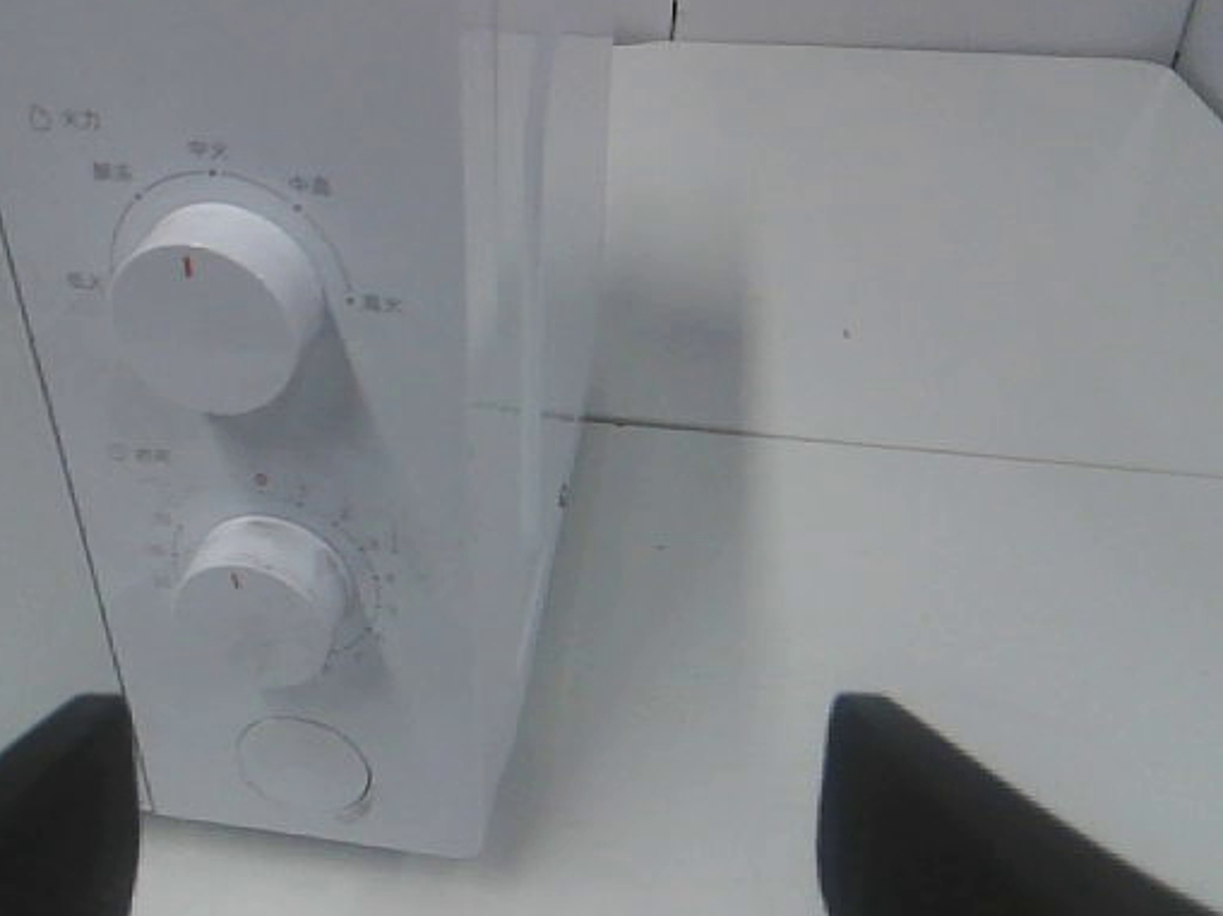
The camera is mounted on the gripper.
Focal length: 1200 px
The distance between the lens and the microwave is 21.4 centimetres.
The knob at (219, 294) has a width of 3.5 centimetres.
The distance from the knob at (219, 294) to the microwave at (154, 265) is 1.2 centimetres.
